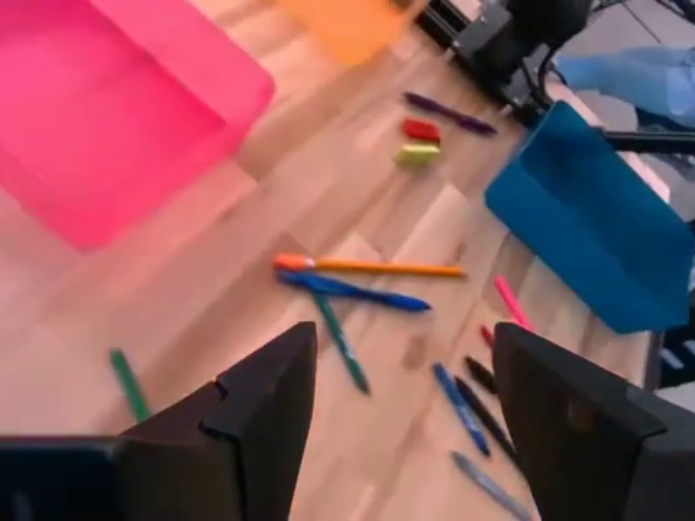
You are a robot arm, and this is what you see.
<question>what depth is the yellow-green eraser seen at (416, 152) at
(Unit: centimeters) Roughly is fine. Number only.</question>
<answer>49</answer>
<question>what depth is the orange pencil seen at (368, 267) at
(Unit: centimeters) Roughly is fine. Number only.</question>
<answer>41</answer>
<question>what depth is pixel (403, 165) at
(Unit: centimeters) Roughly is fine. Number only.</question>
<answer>49</answer>
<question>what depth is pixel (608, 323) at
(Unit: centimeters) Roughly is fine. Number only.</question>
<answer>52</answer>
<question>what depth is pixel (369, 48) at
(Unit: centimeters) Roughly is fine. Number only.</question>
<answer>55</answer>
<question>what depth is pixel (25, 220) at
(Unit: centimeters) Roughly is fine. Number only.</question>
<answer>31</answer>
